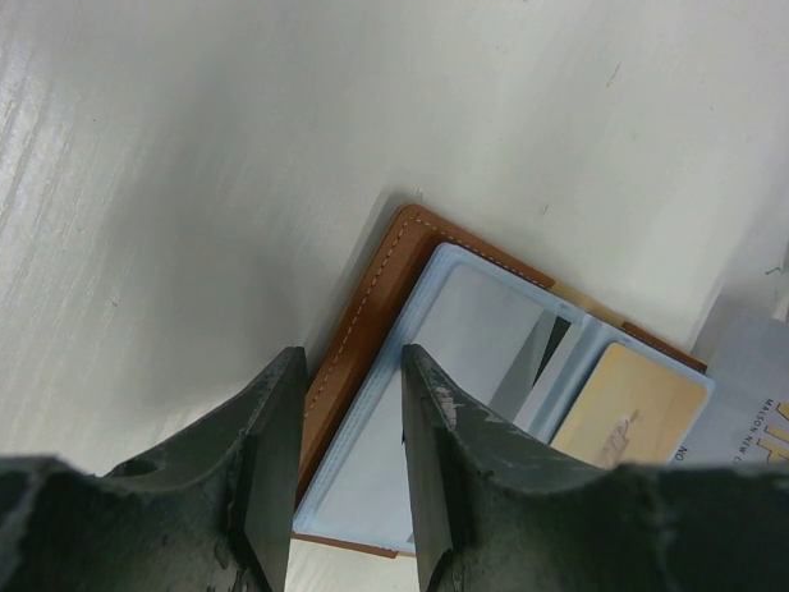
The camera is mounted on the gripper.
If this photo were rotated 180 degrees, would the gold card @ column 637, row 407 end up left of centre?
Yes
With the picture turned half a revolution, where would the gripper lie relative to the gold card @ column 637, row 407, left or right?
Right
